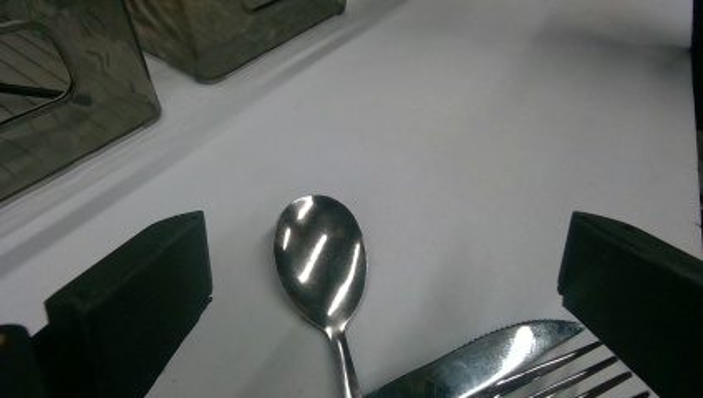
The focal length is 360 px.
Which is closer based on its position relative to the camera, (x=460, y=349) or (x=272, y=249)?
(x=460, y=349)

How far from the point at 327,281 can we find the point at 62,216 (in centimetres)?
11.4

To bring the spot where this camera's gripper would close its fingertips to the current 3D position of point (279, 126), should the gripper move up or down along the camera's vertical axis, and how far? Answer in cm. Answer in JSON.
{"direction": "up", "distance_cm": 4.7}

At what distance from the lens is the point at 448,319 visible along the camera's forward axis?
0.136 m

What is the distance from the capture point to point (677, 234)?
177mm

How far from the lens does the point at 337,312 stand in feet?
0.424

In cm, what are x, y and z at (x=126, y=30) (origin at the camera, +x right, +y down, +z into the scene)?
(-9.7, -7.3, 15.4)

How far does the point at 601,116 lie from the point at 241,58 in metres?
0.237

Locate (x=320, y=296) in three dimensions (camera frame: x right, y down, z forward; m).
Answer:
(-0.011, 0.035, 0.130)

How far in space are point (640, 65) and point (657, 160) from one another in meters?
0.127

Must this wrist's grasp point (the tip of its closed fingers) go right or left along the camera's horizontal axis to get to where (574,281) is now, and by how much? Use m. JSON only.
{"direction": "right", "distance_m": 0.042}

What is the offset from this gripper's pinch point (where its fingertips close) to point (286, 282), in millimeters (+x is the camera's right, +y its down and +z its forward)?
(-34, 23, 18)

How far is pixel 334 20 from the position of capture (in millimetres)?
283

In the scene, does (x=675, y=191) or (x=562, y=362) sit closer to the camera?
(x=562, y=362)

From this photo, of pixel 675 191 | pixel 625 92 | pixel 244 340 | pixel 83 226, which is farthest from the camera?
pixel 625 92

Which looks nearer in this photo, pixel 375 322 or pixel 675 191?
pixel 375 322

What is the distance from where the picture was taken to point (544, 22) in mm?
327

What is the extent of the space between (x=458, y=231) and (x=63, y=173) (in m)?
0.180

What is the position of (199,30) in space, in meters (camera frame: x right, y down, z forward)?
(-0.081, -0.090, 0.190)

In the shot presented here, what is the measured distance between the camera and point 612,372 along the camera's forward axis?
129mm

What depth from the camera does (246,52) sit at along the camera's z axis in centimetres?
22.1

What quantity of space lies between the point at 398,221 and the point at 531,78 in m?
0.176

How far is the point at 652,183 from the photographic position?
0.657 ft

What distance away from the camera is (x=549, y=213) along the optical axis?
0.582ft

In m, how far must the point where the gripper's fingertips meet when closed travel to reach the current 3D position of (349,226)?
0.034

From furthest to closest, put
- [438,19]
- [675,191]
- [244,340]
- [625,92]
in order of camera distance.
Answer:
1. [438,19]
2. [625,92]
3. [675,191]
4. [244,340]

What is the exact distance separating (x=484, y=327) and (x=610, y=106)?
204mm
